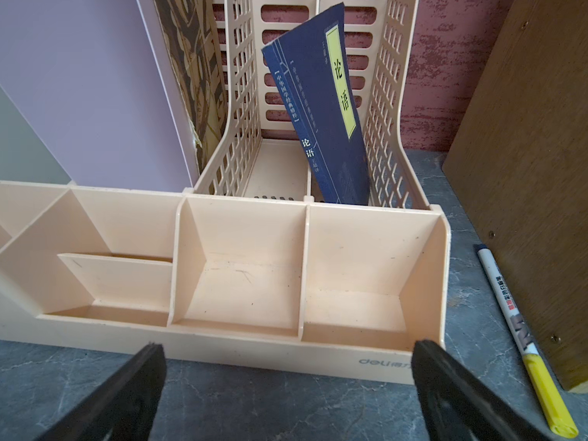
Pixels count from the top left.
Prompt: By how much should the gripper move forward to bring its tips level with the yellow-capped marker seen at column 560, row 422?
Response: 2.2 centimetres

Prompt: distance from fingertips to the navy booklet?
Response: 17.8 centimetres

Prompt: gripper has to go left to reach the yellow-capped marker seen at column 560, row 422? Return a boolean.
Response: false

